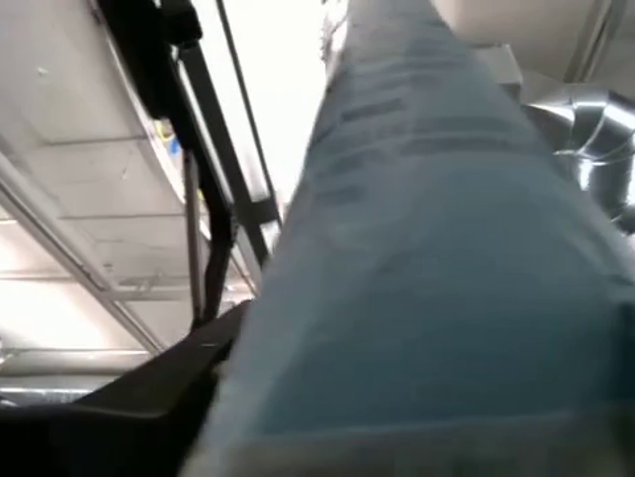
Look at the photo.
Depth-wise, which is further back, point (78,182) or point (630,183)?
point (78,182)
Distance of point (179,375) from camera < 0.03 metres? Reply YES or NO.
NO
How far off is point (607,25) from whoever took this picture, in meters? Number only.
1.72
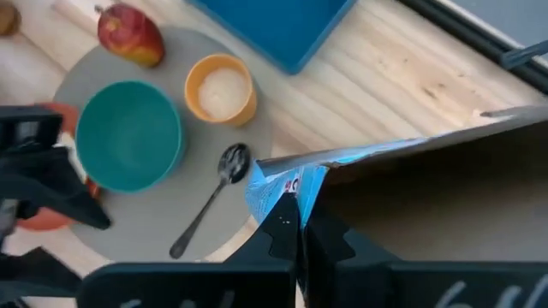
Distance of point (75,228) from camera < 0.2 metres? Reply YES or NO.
NO
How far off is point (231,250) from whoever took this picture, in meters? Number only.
0.41
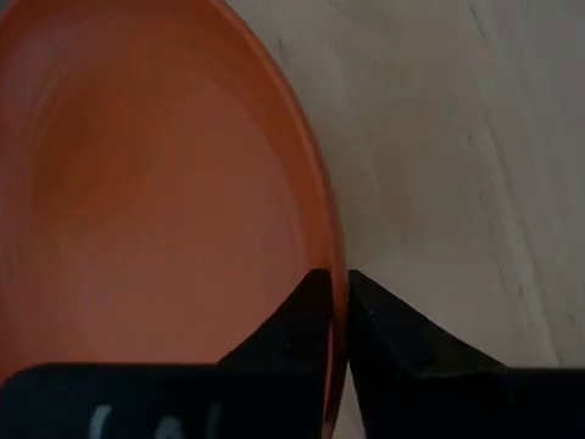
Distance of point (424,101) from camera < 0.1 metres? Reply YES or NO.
NO
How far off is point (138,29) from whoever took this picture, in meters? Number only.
0.13
